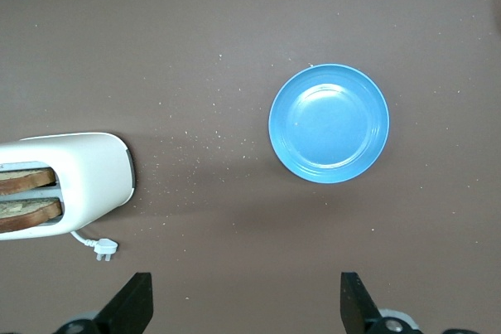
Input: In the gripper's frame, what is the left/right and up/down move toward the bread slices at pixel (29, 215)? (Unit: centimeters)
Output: It's 28.2 centimeters left and 2.6 centimeters down.
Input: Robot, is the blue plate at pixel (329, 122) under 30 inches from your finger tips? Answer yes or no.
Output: yes
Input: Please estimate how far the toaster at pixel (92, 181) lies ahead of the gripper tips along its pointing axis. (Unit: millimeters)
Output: 285 millimeters ahead.
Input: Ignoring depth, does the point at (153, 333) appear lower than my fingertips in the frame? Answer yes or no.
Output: Yes.
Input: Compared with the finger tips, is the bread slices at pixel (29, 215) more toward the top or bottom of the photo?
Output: The bread slices at pixel (29, 215) is nearer the top of the photo than the finger tips.
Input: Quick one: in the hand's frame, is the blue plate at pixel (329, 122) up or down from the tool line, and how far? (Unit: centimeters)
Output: Move the gripper 9.0 centimeters up.
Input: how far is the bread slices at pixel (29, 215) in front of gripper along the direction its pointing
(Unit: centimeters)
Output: 22.2 centimeters from the fingertips.
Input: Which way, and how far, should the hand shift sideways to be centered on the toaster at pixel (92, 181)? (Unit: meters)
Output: It comes to 0.237 meters left.
